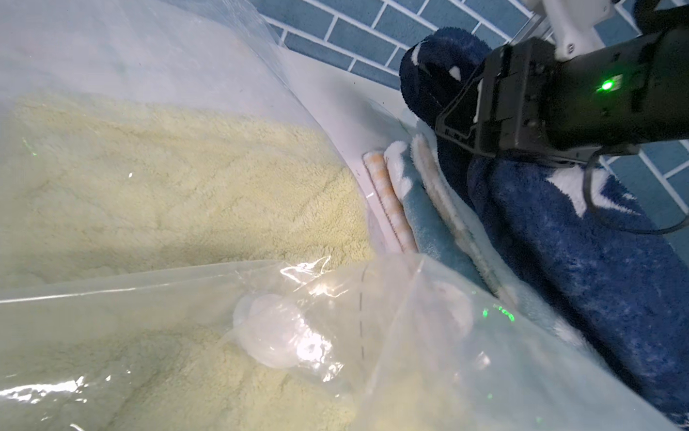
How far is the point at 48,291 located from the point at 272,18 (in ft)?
1.31

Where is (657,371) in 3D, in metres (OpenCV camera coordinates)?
(0.222, 0.103, 0.219)

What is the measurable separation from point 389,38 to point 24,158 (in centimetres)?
47.4

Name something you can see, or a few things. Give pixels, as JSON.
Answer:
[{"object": "vacuum bag", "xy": [465, 381]}]

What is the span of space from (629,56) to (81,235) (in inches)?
12.58

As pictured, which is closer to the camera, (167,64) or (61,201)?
(61,201)

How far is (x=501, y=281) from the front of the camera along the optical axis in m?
0.27

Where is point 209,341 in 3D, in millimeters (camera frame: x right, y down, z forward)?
(-82, 72, 188)

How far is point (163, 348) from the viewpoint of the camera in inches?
6.97

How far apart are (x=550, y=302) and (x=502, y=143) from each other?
0.13 m

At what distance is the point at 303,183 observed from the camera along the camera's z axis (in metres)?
0.30

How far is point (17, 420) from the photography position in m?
0.14

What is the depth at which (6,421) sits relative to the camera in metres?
0.14

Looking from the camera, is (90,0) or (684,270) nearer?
(684,270)

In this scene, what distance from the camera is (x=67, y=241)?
0.19m

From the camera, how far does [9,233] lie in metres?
0.18

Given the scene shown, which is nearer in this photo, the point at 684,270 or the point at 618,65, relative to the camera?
the point at 618,65

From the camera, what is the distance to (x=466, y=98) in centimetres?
23.8
